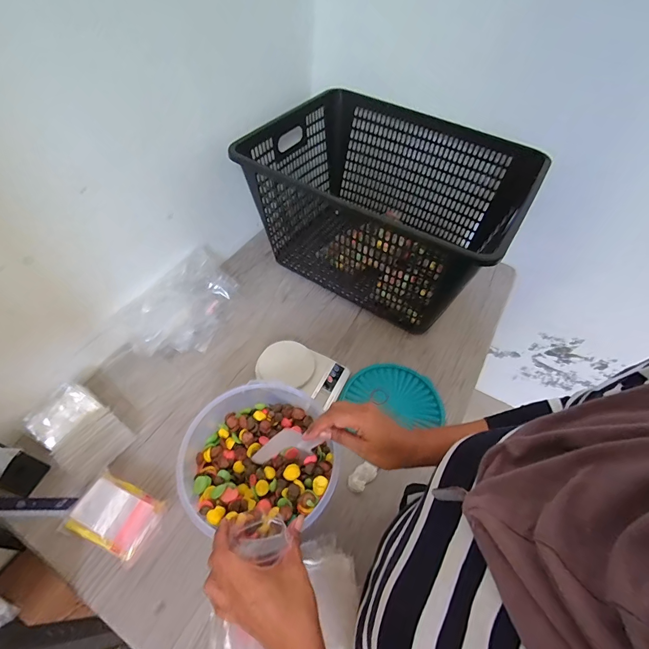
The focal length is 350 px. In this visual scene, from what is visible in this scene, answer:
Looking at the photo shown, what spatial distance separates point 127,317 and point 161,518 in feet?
1.276

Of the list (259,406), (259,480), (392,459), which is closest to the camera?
(392,459)

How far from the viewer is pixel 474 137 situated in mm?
808

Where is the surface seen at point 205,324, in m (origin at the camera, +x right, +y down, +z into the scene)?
(-0.262, -0.001, 0.777)

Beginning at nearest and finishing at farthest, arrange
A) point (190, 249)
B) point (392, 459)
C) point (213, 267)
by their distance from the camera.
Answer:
point (392, 459) < point (213, 267) < point (190, 249)

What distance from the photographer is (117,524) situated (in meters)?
0.536

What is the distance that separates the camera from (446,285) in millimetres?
647

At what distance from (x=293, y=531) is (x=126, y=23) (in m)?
1.172

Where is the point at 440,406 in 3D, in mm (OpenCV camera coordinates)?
(239, 169, 727)

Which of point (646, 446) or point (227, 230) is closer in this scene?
point (646, 446)

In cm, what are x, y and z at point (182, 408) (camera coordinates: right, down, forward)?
(-28.4, 16.8, 70.3)

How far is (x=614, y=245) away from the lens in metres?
0.881

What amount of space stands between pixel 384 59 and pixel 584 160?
1.602ft

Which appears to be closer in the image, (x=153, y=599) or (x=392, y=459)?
(x=392, y=459)

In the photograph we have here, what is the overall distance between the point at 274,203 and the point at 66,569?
28.06 inches

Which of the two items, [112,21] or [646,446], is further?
[112,21]

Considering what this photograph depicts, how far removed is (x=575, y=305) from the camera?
1.029 m

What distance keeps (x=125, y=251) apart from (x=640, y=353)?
1612mm

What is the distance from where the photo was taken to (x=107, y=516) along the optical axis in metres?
0.539

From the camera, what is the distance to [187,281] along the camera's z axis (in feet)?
2.549

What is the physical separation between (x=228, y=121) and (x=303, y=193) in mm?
581

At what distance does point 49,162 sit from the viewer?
1.010 metres

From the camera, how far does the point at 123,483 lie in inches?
23.06
